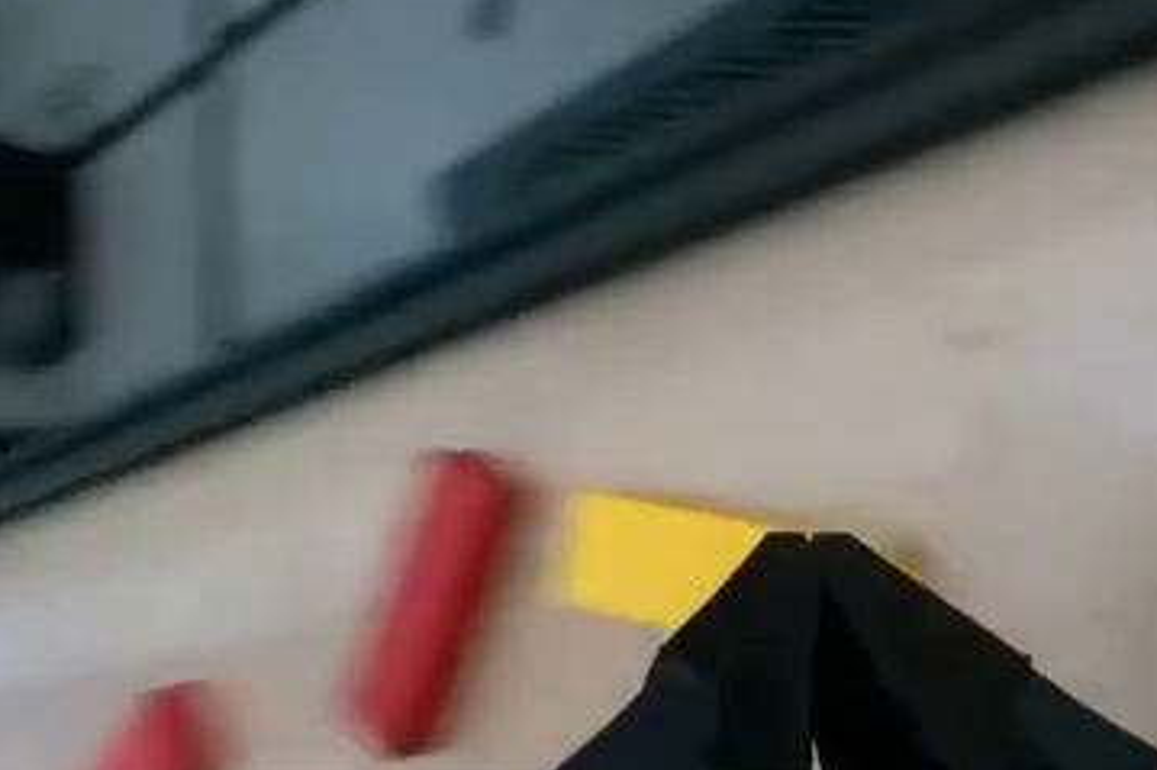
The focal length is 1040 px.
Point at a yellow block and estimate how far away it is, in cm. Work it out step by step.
Location: (646, 549)
Edges: (659, 627), (682, 506)
Span in pixels = sqrt((682 - 659)**2 + (627 - 506)**2) = 123 px
Real span ~ 2.6 cm
Depth = focal length * real span / span in pixels = 1040 * 2.6 / 123 = 22.0 cm
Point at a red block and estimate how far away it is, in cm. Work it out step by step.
Location: (462, 529)
Edges: (384, 753), (480, 455)
Span in pixels = sqrt((480 - 384)**2 + (753 - 455)**2) = 313 px
Real span ~ 8.2 cm
Depth = focal length * real span / span in pixels = 1040 * 8.2 / 313 = 27.2 cm
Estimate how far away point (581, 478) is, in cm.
26.1
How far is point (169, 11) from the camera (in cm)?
193.8
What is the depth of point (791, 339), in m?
0.230
